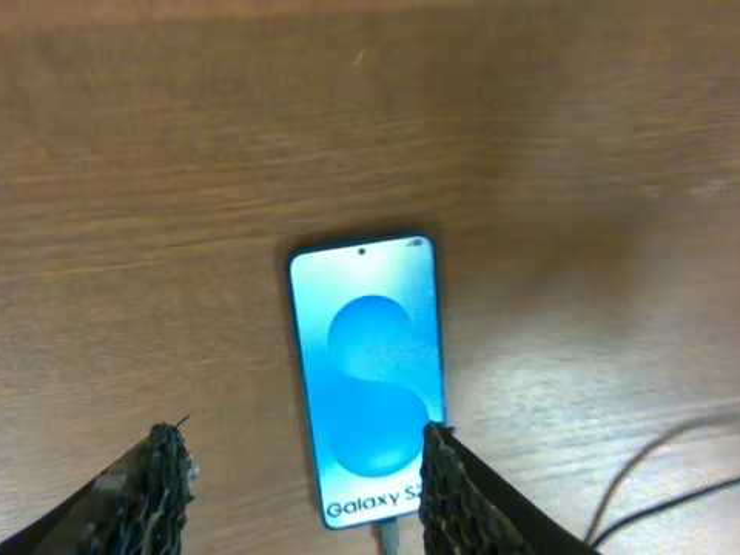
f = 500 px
The phone has a width of 7.2 centimetres.
